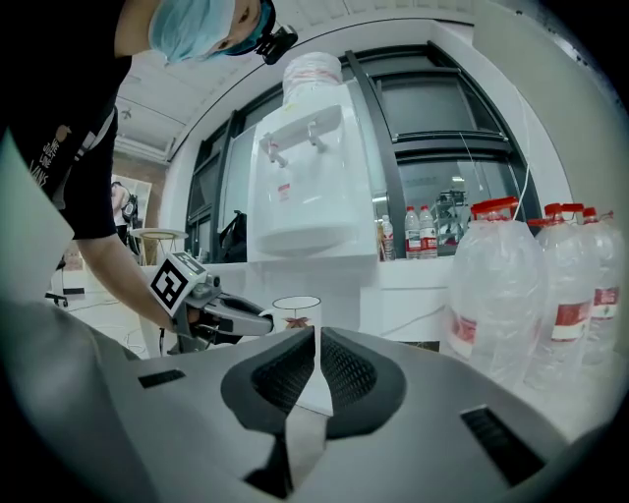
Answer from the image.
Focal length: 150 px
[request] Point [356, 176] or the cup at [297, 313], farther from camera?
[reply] My answer is point [356, 176].
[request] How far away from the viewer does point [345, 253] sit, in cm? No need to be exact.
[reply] Roughly 26 centimetres.
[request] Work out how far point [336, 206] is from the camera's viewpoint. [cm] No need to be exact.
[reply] Estimated at 29 centimetres.
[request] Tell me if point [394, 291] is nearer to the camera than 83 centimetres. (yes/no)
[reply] yes
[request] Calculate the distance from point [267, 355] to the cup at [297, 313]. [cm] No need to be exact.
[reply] Around 14 centimetres, point to point.
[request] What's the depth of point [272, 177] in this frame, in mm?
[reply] 376 millimetres.
